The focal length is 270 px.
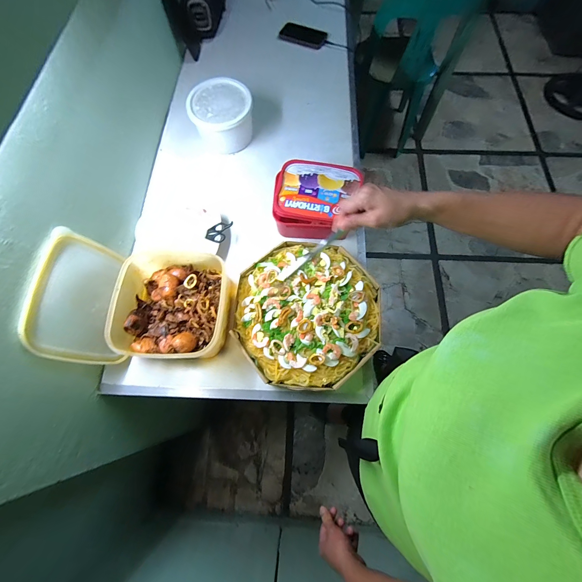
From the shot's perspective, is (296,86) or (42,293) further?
(296,86)

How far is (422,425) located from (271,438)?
1.053m

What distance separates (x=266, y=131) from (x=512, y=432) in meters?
0.846

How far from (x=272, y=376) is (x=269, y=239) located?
0.483m

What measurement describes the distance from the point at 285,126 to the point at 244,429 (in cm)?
112.0

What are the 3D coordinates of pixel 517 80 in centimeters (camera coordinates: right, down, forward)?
(148.7, -137.9, 179.2)

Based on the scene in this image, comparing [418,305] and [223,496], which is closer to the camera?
[223,496]

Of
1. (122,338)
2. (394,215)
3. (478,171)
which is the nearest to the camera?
(394,215)

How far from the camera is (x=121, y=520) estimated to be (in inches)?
35.10

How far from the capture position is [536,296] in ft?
0.761

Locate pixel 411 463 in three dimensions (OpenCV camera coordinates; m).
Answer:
(0.103, 0.148, 0.234)

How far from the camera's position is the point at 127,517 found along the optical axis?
909mm

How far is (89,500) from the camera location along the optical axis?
87.6 cm

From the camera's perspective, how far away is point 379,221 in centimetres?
39.4

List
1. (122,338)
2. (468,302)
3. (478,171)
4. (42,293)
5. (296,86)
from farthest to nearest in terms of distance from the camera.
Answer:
1. (478,171)
2. (468,302)
3. (296,86)
4. (122,338)
5. (42,293)

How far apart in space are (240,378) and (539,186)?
1973mm

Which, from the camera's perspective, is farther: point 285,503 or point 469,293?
point 469,293

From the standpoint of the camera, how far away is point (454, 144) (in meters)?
1.673

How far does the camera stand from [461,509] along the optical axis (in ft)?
0.632

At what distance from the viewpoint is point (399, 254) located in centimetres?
143.3

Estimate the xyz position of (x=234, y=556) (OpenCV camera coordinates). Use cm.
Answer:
(-17.9, 83.9, 86.2)

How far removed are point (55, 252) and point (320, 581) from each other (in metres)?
1.038

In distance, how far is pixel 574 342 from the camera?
193 millimetres
